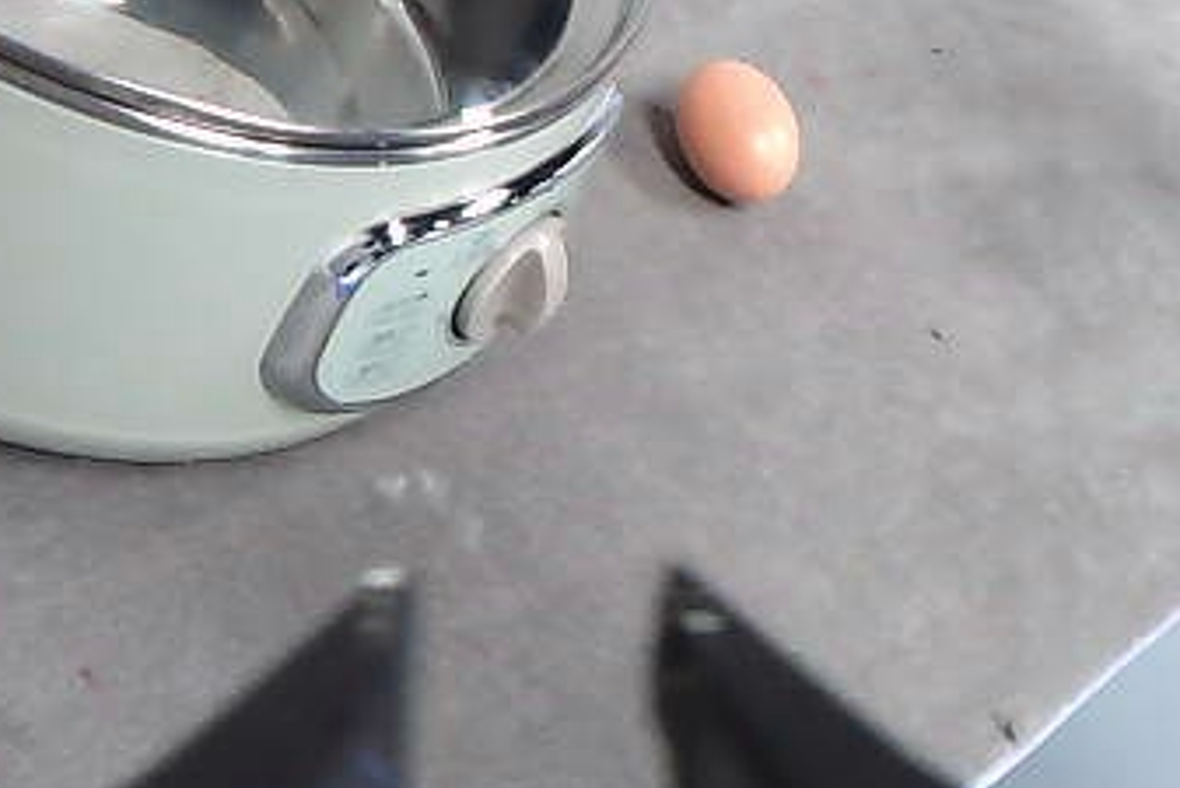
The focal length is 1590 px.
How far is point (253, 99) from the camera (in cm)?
50.6
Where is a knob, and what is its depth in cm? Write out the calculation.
Pixel: (516, 292)
Edge pixels: (467, 339), (561, 245)
Size in the image = sqrt((561 - 467)^2 + (339 - 245)^2) = 133 px
Physical size ≈ 3.4 cm
Depth = focal length * physical size / size in the image = 1590 * 3.4 / 133 = 40.6 cm
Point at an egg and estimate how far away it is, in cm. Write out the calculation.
Pixel: (733, 110)
Edge pixels: (738, 61), (738, 201)
Size in the image = 201 - 61 = 140 px
Physical size ≈ 5.5 cm
Depth = focal length * physical size / size in the image = 1590 * 5.5 / 140 = 62.5 cm
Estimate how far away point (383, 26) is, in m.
0.500
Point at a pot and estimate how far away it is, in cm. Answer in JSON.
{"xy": [117, 22], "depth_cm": 50.4}
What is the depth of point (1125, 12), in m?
0.822
